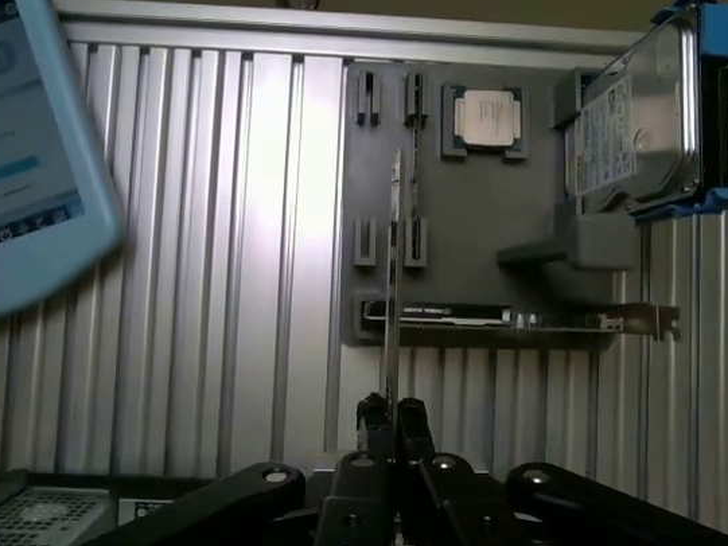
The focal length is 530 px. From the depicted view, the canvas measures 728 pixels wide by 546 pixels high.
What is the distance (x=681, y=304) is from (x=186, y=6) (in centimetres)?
44.8

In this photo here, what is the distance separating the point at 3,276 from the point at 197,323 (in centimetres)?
13.2

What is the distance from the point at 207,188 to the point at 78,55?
0.14 meters

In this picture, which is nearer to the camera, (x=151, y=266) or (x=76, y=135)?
(x=76, y=135)

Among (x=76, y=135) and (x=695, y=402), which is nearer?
(x=76, y=135)

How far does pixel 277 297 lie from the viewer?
0.40 m

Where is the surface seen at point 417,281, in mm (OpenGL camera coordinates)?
(39, -6, -391)

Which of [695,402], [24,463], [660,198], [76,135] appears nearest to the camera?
[660,198]

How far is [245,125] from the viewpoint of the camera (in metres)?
0.40

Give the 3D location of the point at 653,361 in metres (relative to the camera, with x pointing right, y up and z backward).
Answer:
(0.222, -0.068, -0.411)

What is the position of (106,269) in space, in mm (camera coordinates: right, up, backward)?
(-191, 2, -387)

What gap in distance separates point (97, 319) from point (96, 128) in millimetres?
145

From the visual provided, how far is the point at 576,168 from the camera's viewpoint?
1.247 ft

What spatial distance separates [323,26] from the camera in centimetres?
40.6

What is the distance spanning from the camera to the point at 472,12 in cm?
127.5

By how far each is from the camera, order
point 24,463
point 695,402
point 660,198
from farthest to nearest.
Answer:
point 695,402, point 24,463, point 660,198

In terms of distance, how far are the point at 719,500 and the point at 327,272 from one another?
1.124 ft

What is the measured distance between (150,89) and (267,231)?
14.2cm

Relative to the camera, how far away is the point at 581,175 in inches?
14.58

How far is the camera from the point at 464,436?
39.8cm

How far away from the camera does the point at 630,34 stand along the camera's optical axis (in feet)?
1.39

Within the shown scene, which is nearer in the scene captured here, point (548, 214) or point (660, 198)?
point (660, 198)

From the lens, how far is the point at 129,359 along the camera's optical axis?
0.39 meters
